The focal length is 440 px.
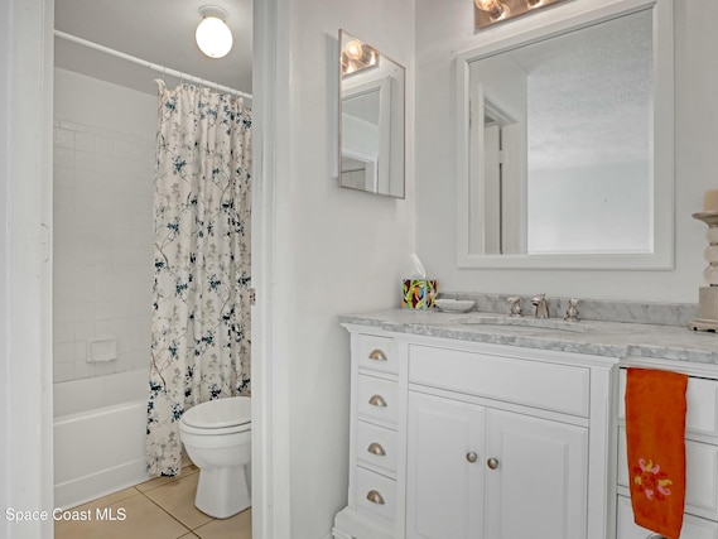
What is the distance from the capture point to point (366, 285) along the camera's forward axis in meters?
1.90

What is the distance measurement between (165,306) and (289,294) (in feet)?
3.67

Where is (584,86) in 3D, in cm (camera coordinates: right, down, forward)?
(88, -71, 171)

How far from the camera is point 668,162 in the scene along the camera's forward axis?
153cm

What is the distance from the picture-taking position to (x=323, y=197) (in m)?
1.71

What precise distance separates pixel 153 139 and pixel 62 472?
210cm

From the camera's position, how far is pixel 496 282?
1921 mm

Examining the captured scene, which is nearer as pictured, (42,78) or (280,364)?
(42,78)

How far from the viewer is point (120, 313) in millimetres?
2886

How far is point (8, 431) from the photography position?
93cm

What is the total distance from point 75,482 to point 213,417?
0.76 m

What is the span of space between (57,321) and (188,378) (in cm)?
92

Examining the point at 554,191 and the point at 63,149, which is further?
the point at 63,149

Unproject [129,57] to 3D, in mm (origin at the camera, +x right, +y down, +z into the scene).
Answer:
(-1205, -1113, 2303)

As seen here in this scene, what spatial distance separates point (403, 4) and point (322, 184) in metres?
1.06

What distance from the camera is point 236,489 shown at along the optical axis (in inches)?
80.0

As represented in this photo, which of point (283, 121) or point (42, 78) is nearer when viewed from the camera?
point (42, 78)

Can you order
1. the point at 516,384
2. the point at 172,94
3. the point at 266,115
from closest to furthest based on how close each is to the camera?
the point at 516,384 → the point at 266,115 → the point at 172,94

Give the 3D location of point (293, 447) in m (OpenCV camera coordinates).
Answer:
(-0.24, 0.65, 1.61)

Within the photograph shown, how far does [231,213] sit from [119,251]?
884 mm

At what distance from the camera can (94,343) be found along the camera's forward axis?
276 centimetres

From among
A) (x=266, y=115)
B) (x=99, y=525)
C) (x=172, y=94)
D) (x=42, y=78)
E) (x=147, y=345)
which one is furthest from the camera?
(x=147, y=345)

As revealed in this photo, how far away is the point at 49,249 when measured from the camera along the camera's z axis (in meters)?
1.01
